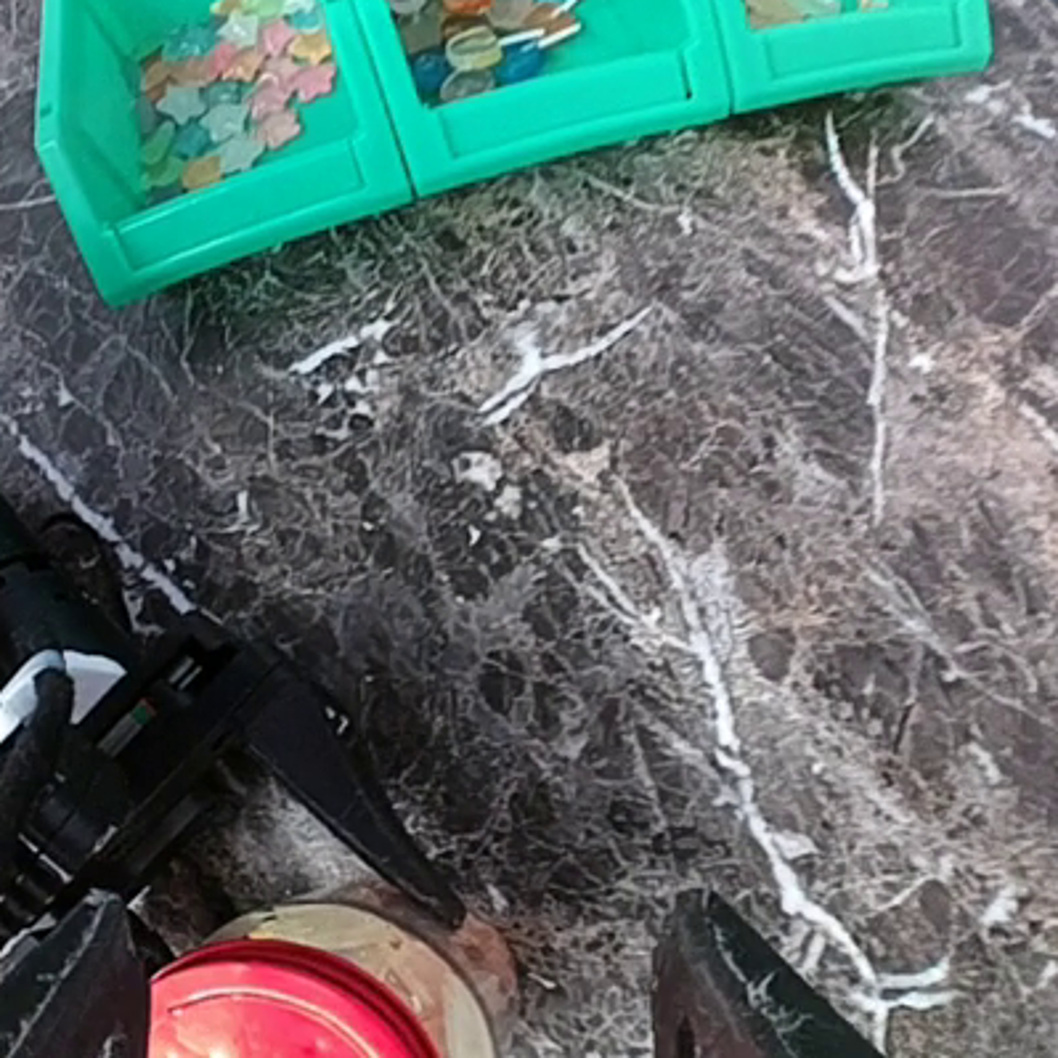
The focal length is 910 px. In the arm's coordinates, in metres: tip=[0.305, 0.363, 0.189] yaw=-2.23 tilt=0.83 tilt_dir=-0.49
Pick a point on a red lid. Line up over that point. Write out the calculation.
Red lid: at (266, 1024)
Spot straight below the gripper: (509, 865)
Error right in the image: about -0.031 m
Error up in the image: about -0.022 m
Image right, in the arm's axes = (cos(yaw), sin(yaw)) = (cos(-2.23), sin(-2.23)) = (-0.612, -0.790)
Image up, in the arm's axes = (-sin(yaw), cos(yaw)) = (0.790, -0.612)
Move = error right * image right + error up * image up = -0.031 * (-0.612, -0.790) + (-0.022) * (0.790, -0.612) = (0.002, 0.038) m
Target = tip + move = (0.305, 0.363) + (0.002, 0.038) = (0.307, 0.401) m
Distance to move = sqrt(0.002^2 + 0.038^2) = 0.038 m
Already lined up (within 0.02 m)? 0.038 >= 0.02, so no
